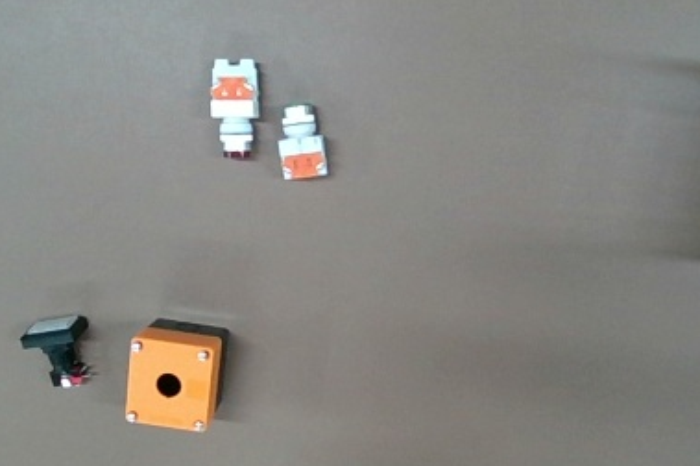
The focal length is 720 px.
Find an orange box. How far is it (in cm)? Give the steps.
Position in the image: (174, 357)
Endpoints: (129, 368), (220, 380)
Apparent size = sqrt((220 - 129)^2 + (380 - 368)^2) = 92 px
Physical size ≈ 7.8 cm
Depth = focal length * physical size / apparent size = 720 * 7.8 / 92 = 61.0 cm
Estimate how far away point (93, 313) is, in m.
0.665
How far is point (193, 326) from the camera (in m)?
0.666
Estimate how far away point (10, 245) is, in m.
0.655
